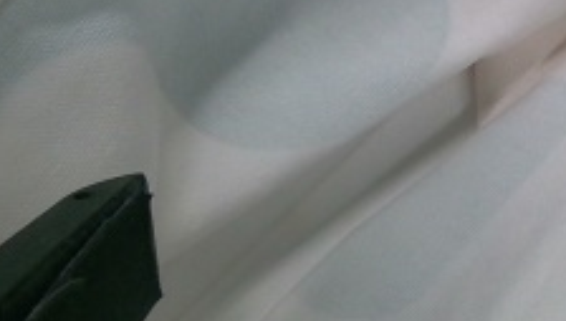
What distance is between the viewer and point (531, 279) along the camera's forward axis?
149 mm

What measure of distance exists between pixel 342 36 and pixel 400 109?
0.092 feet

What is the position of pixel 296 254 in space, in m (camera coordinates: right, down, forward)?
(0.004, 0.024, 0.140)

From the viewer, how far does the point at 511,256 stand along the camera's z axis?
15.0 cm

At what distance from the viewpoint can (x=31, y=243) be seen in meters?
0.073

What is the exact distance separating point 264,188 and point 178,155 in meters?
0.025

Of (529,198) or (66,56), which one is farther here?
(529,198)

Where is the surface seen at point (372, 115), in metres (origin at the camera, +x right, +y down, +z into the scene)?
(0.026, -0.013, 0.159)

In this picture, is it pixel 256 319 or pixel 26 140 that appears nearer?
pixel 26 140

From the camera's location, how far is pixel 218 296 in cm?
16.5

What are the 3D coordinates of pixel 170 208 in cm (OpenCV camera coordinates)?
(-2.9, 1.3, 14.9)

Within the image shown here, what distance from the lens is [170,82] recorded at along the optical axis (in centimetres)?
15.5

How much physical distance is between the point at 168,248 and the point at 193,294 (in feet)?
0.067

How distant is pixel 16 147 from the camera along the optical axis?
11.7cm

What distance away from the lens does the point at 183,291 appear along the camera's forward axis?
6.20 inches

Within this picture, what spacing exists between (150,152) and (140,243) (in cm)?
5.9

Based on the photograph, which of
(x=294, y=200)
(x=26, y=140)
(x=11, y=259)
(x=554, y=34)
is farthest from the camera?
(x=554, y=34)

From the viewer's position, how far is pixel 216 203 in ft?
0.495

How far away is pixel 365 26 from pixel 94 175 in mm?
88

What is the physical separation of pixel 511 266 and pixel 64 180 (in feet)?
0.383

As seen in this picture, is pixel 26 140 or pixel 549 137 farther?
pixel 549 137

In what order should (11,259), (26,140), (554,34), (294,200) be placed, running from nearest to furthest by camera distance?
1. (11,259)
2. (26,140)
3. (294,200)
4. (554,34)

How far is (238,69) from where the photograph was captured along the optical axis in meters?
0.160
